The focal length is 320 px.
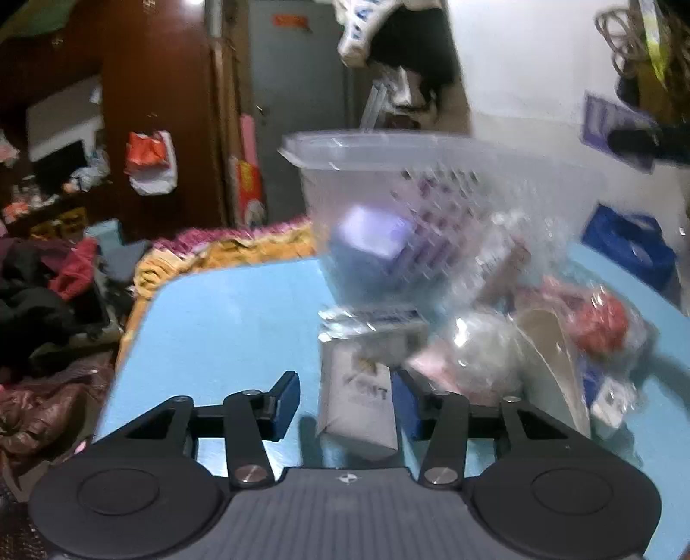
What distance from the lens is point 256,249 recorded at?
3.380 ft

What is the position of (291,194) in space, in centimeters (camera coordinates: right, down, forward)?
(-44.5, -93.5, 255.9)

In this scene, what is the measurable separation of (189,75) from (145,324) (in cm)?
222.1

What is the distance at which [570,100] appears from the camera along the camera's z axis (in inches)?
23.75

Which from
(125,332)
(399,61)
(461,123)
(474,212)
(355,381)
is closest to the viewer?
(355,381)

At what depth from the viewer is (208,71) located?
1.651m

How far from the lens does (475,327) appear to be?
0.460 feet

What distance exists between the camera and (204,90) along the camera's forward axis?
165.7cm

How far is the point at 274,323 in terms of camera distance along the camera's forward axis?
0.241 m

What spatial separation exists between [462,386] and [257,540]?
0.108 meters

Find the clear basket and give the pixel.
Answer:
(388, 172)

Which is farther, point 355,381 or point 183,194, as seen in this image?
point 183,194

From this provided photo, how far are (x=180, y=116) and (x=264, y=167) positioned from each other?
0.847 m

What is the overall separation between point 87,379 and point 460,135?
1.531m

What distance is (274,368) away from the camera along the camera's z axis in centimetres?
19.9

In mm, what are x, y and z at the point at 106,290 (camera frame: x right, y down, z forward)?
(-676, -44, 729)

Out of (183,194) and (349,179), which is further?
(183,194)

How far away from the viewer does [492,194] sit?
0.194 meters
